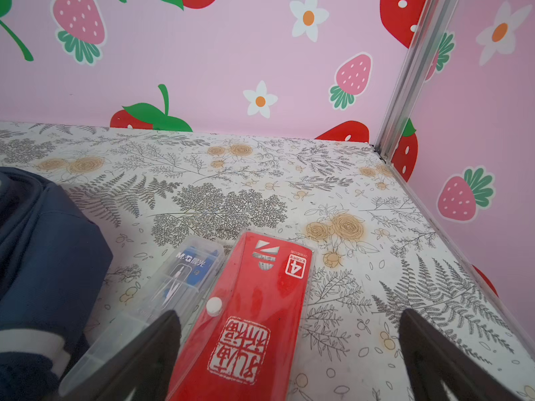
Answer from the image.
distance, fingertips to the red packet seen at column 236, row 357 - 9.3 cm.
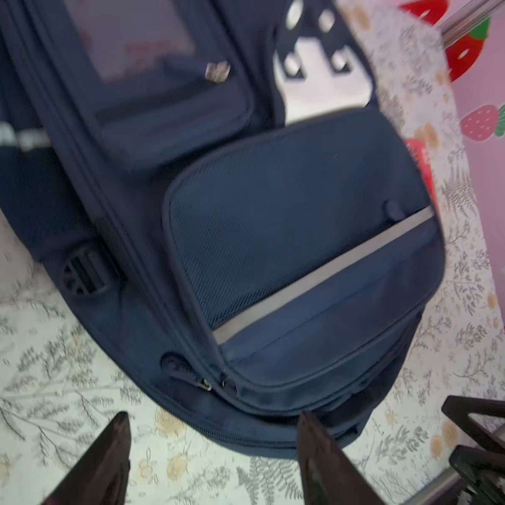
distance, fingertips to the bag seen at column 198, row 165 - 14.2 cm.
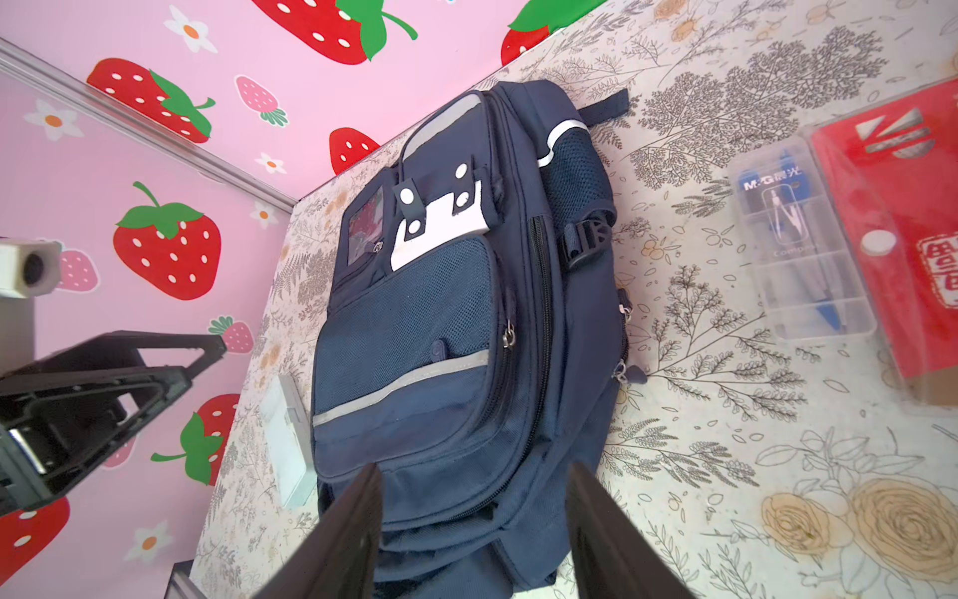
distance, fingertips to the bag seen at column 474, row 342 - 13.5 cm.
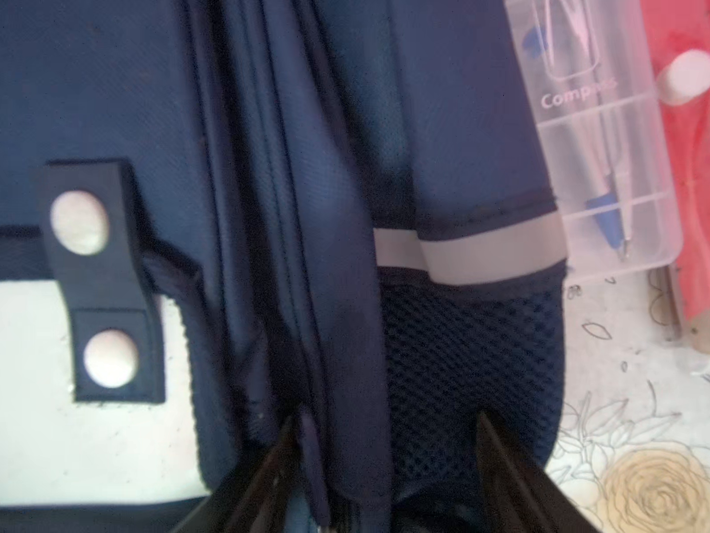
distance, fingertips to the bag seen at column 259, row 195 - 7.5 cm.
